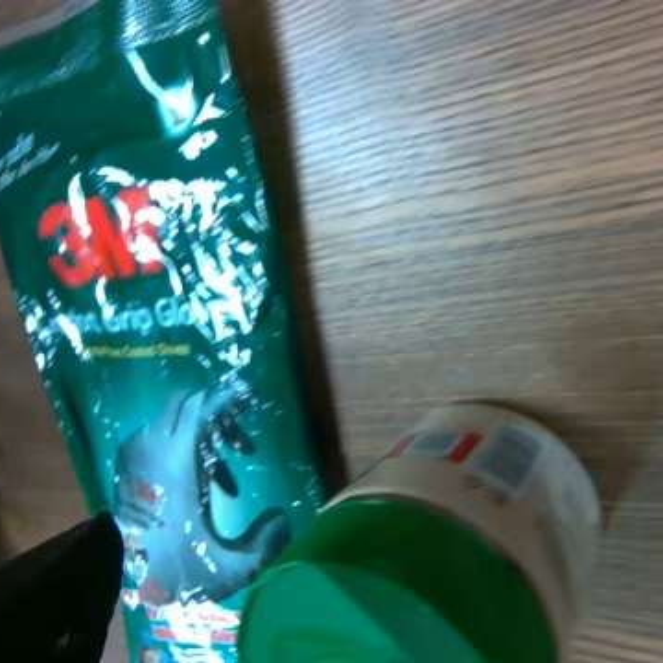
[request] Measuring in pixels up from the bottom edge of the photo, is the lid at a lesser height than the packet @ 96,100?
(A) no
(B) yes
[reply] B
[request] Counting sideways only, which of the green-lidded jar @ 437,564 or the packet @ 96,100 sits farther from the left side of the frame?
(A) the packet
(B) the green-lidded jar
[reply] B
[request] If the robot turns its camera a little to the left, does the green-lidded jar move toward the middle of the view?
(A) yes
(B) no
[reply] B
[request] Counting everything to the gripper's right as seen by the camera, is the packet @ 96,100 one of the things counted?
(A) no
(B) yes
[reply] A
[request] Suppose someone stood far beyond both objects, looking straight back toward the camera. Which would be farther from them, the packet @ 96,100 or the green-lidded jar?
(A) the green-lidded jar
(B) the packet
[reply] A
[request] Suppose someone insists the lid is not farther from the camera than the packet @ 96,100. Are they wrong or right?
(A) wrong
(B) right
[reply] B
